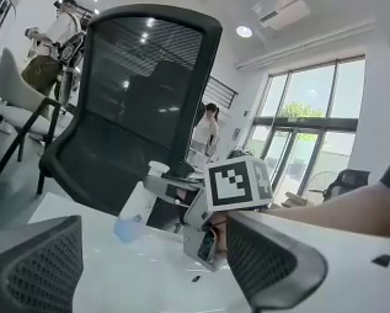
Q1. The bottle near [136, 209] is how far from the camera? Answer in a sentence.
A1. The camera sees the bottle near [136, 209] at a depth of 320mm.

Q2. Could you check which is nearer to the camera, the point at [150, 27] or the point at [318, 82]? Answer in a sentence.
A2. Between the point at [150, 27] and the point at [318, 82], the one closer to the camera is the point at [150, 27].

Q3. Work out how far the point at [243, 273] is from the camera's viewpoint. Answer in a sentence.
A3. The distance from the camera to the point at [243, 273] is 87mm.

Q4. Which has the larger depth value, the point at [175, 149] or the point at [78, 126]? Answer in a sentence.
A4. Of the point at [175, 149] and the point at [78, 126], the one sitting further away is the point at [78, 126].

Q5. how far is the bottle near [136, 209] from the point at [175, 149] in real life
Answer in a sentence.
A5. In the real scene, the point at [175, 149] and the bottle near [136, 209] are separated by 186mm, point to point.

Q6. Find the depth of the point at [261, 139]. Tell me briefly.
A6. The depth of the point at [261, 139] is 5651mm.

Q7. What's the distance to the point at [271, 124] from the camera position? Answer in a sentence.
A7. The estimated depth of the point at [271, 124] from the camera is 5436mm.

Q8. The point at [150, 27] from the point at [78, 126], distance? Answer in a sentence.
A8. Measured point to point, the point at [150, 27] and the point at [78, 126] are 428mm apart.

